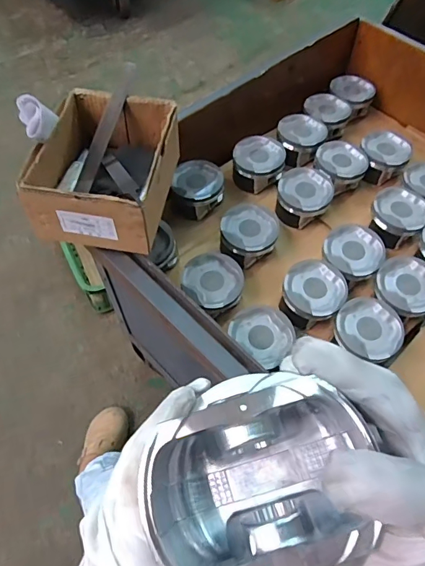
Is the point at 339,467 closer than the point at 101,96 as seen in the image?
Yes

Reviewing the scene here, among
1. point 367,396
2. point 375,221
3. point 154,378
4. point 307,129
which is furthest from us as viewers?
point 154,378

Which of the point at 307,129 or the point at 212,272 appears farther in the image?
the point at 307,129

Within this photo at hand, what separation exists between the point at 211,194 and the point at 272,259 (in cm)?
14.8

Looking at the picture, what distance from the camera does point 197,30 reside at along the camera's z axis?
2.002 m

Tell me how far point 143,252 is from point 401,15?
42.38 inches

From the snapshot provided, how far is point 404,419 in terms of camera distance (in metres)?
0.177

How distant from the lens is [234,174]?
790 mm

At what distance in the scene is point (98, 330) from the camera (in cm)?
120.2

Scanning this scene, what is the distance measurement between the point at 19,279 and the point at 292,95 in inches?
37.47

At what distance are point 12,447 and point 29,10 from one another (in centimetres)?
195.1

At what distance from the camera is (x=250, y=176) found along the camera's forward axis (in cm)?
76.1

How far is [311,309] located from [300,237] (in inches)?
6.99

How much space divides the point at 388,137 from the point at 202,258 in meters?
0.441

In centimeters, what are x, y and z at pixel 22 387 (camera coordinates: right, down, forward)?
(-50.2, 27.8, 113.9)

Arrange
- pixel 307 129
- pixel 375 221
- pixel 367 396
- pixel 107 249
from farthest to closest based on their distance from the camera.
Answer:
pixel 307 129 > pixel 375 221 > pixel 107 249 > pixel 367 396

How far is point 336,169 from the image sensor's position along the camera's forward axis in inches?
29.77

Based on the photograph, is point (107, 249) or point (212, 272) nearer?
point (107, 249)

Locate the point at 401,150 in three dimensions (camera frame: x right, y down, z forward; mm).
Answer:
(347, -243, 789)

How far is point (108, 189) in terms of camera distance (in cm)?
56.6

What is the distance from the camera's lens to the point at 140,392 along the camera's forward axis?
3.705 ft

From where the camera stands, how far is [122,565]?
0.596 ft

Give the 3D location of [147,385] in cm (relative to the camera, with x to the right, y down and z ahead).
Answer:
(-17.2, 26.9, 113.2)
